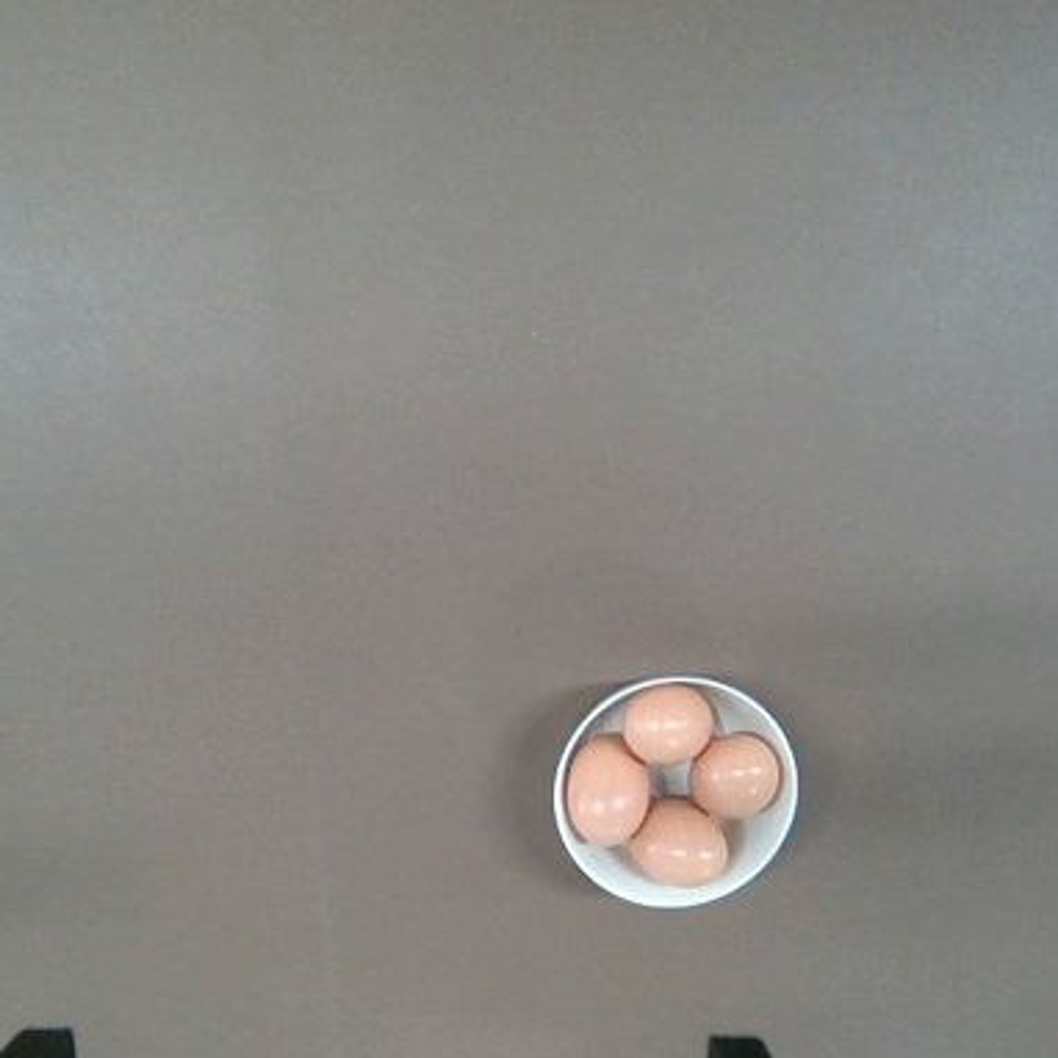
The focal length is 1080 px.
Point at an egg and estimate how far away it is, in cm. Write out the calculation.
Pixel: (610, 782)
Edge pixels: (607, 735), (607, 843)
Size in pixels = 843 - 735 = 108 px
True size ≈ 5.2 cm
Depth = focal length × true size / size in pixels = 1080 × 5.2 / 108 = 52.0 cm
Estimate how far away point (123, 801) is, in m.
0.569
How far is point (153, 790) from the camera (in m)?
0.568
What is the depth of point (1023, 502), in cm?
53.2
